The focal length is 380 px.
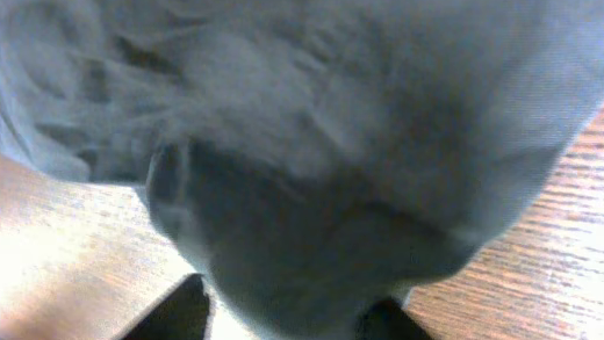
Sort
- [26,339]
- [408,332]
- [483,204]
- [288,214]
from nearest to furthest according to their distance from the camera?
[408,332] < [483,204] < [288,214] < [26,339]

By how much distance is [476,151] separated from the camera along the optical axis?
0.271 ft

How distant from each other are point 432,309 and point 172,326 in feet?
0.238

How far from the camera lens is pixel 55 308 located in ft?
0.788

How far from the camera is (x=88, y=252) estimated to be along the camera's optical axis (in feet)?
0.626

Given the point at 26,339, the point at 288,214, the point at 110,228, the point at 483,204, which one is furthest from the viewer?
the point at 26,339

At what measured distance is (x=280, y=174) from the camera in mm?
107

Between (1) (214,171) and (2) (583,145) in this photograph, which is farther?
(1) (214,171)

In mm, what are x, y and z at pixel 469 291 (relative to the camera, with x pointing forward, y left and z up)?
(102, -44, -32)

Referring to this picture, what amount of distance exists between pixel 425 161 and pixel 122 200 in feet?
0.423

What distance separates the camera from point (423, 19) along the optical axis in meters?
0.079

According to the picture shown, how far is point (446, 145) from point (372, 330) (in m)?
0.043

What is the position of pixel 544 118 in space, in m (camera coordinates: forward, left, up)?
(0.077, -0.048, 0.010)

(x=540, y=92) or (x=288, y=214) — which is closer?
(x=540, y=92)

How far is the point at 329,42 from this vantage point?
8.9 centimetres

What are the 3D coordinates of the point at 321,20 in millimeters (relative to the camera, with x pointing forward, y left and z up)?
(88, -4, 35)

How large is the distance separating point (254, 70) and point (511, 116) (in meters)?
0.061

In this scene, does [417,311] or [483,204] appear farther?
[417,311]

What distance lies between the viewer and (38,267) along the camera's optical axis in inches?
9.00

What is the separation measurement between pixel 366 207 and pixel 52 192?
169 millimetres

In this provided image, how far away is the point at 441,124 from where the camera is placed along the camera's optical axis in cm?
8.5

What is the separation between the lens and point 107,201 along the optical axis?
0.165 m

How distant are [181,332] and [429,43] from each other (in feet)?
0.264
